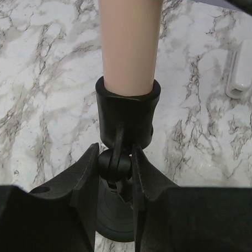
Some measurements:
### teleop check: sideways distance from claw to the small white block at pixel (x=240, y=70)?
19 centimeters right

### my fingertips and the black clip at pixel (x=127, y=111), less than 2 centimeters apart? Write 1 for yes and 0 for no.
0

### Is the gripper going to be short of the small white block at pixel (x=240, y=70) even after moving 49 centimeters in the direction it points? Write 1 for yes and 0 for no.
0

